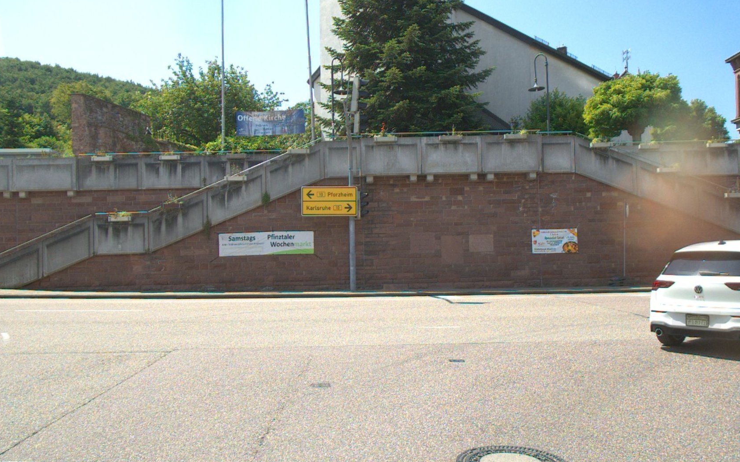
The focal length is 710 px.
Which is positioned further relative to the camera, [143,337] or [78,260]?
[78,260]

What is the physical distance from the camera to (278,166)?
26473mm

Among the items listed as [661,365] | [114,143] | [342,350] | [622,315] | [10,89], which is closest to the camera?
[661,365]

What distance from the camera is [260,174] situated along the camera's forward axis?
26418mm

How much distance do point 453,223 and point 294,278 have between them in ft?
20.3

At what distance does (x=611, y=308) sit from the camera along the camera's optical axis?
49.9 ft

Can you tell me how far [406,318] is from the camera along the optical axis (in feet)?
46.3

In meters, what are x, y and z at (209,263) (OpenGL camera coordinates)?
(-5.90, -1.15, -26.41)

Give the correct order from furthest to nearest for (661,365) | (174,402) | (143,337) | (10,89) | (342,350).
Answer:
1. (10,89)
2. (143,337)
3. (342,350)
4. (661,365)
5. (174,402)

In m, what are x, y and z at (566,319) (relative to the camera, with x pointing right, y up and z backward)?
(3.74, -1.60, -13.49)

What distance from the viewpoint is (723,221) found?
1033 inches

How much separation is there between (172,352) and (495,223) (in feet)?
59.3

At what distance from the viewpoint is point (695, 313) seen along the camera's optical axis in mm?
9155

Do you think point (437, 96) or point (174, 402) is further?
point (437, 96)

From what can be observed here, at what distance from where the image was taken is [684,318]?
9265 millimetres

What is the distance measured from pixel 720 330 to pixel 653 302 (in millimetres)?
997

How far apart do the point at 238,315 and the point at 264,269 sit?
1144 cm

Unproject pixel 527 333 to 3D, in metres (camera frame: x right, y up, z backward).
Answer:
(2.54, -1.58, -11.49)

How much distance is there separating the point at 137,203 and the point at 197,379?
22.6 m

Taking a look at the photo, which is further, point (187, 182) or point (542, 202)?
point (187, 182)

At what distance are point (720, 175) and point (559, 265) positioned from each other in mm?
8565

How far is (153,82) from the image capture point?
49875 millimetres

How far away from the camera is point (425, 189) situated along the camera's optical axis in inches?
1045
